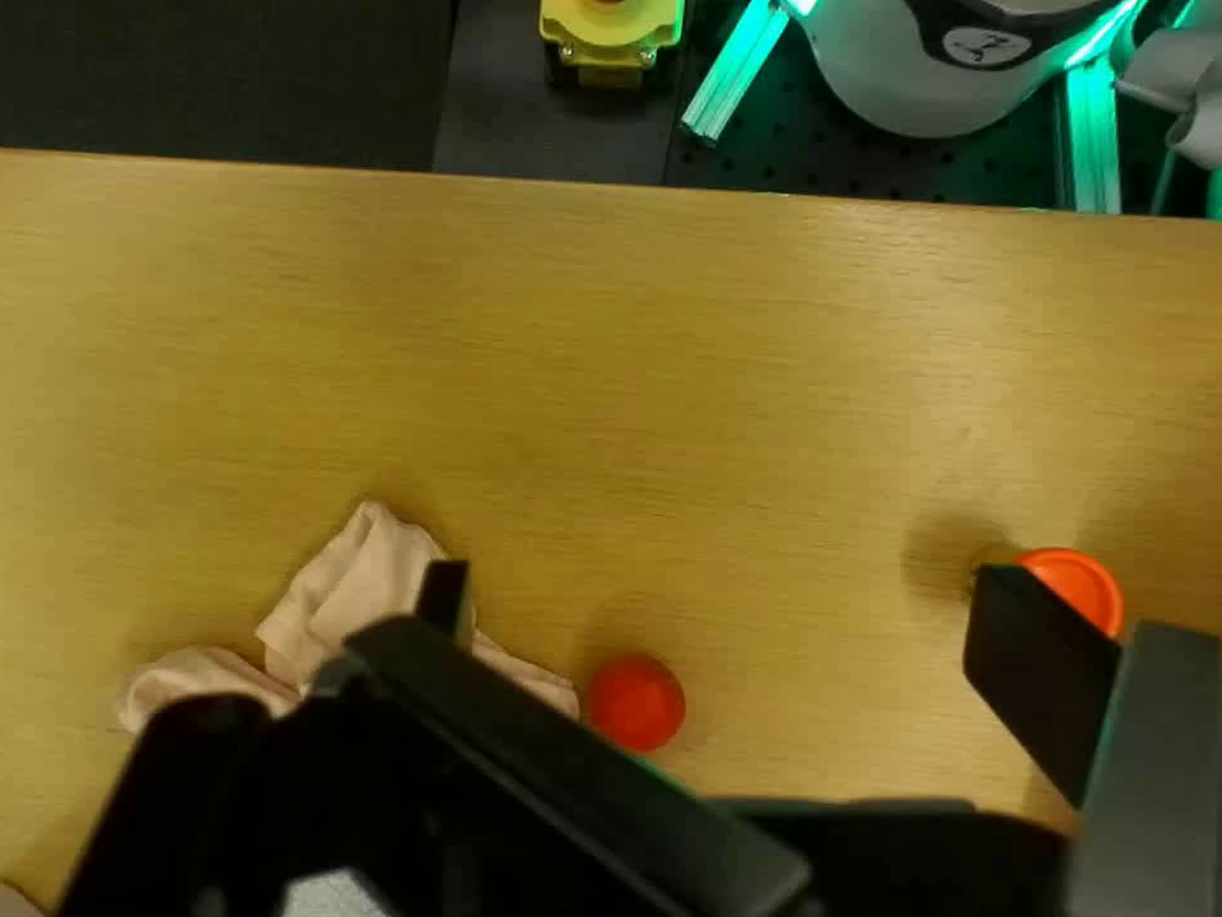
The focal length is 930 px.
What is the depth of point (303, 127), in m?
1.26
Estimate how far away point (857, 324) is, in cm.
43.4
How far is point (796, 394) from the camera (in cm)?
43.9
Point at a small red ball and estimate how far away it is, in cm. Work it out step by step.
Location: (637, 696)
Edge pixels: (596, 675), (677, 729)
Size in pixels = sqrt((677 - 596)^2 + (729 - 675)^2) = 97 px
Real size: about 4.4 cm
Depth = focal length * real size / size in pixels = 930 * 4.4 / 97 = 42.2 cm
